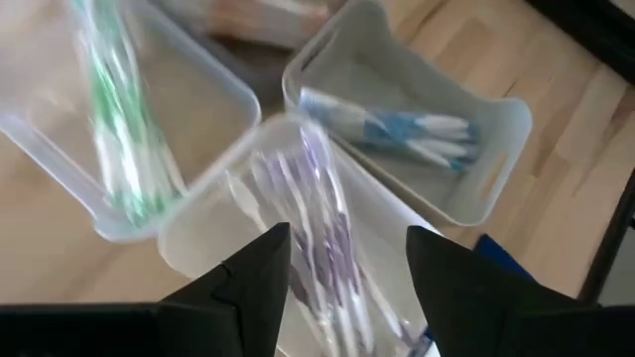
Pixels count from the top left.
- Estimate the distance between the camera and point (609,253). [centimetres]
- It's about 35.2cm away.
- I'd like the distance from the camera to point (69,296). [centimetres]
- I'd estimate 25.1cm.
- Which is the more faraway one, point (511,241) or point (318,240)?
- The farther one is point (511,241).
- How far is it from point (572,152) over to point (511,241) (centimetres)?
- 15.1cm or so.
